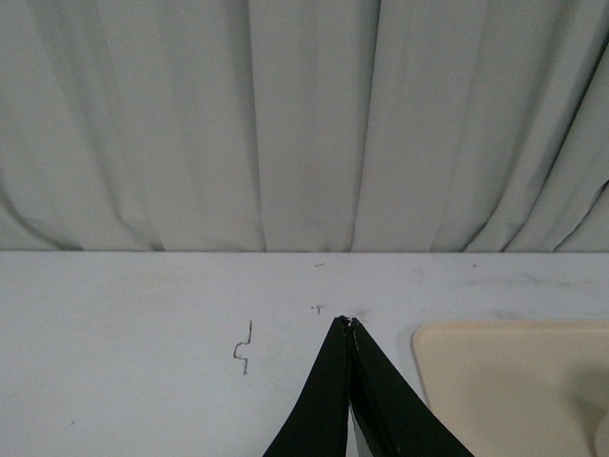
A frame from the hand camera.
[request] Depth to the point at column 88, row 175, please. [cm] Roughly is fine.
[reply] 44 centimeters
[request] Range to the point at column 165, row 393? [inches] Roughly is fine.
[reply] 14 inches
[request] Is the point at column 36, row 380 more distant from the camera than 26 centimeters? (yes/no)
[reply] Yes
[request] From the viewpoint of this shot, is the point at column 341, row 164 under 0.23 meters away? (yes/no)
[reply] No
